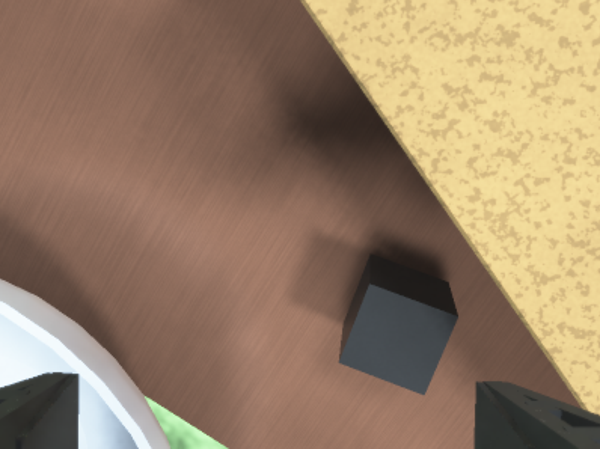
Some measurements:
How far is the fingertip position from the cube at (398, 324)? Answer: approximately 6.9 centimetres
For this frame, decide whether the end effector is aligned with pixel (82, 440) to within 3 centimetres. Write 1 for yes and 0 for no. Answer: 0
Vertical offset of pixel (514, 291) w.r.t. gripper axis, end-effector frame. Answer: up by 2.1 centimetres
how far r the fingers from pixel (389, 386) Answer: approximately 10.1 centimetres
